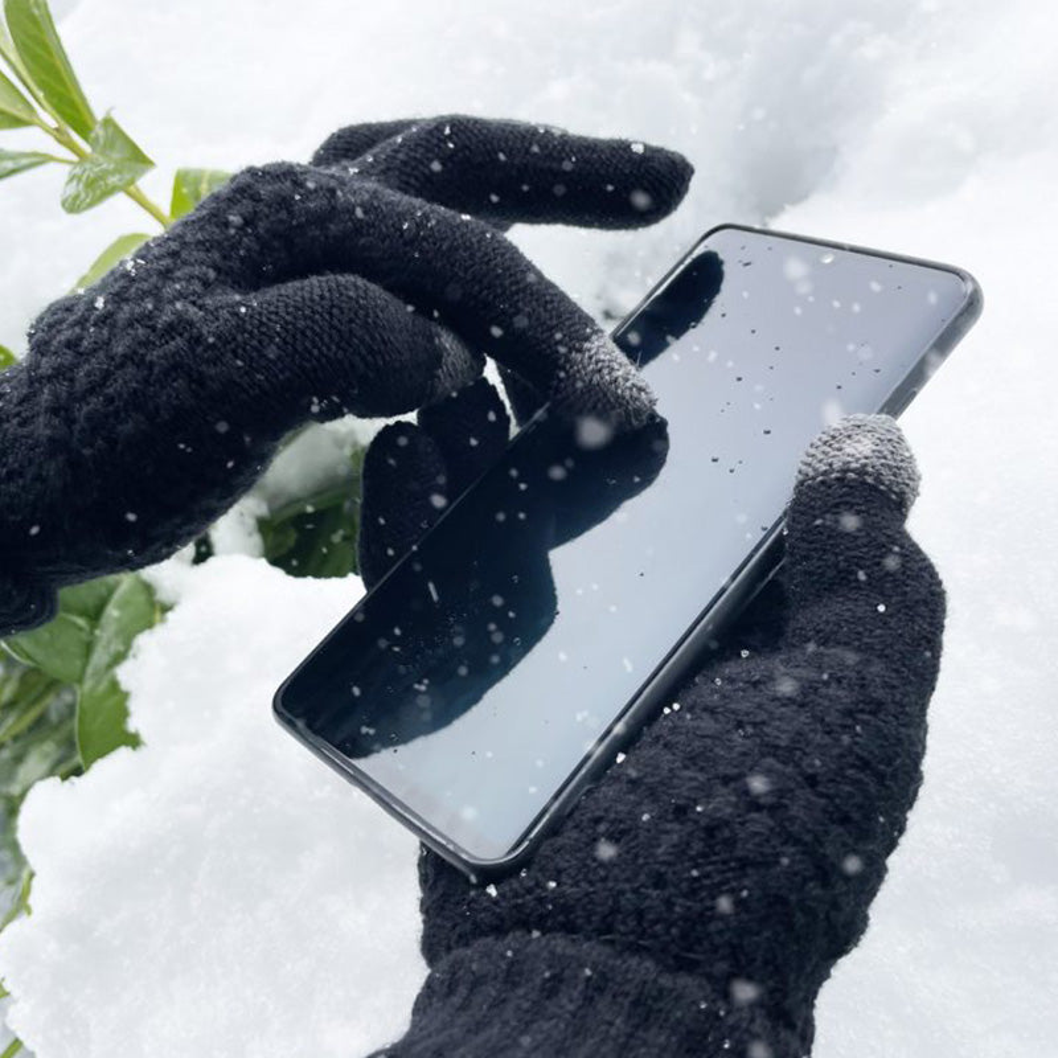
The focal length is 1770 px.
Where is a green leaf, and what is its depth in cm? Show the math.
Position in the image: (101, 671)
Endpoints: (86, 767), (134, 575)
Size in pixels = √((134 - 86)² + (767 - 575)²) = 198 px
Physical size ≈ 4.8 cm
Distance from the camera = focal length · physical size / size in pixels = 1770 · 4.8 / 198 = 42.9 cm
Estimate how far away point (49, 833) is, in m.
0.41
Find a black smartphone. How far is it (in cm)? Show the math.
Position in the image: (612, 542)
Endpoints: (374, 796), (888, 257)
Size in pixels = √((888 - 374)² + (796 - 257)²) = 745 px
Physical size ≈ 15.0 cm
Distance from the camera = focal length · physical size / size in pixels = 1770 · 15.0 / 745 = 35.6 cm
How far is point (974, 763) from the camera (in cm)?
39.0
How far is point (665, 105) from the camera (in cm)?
51.2
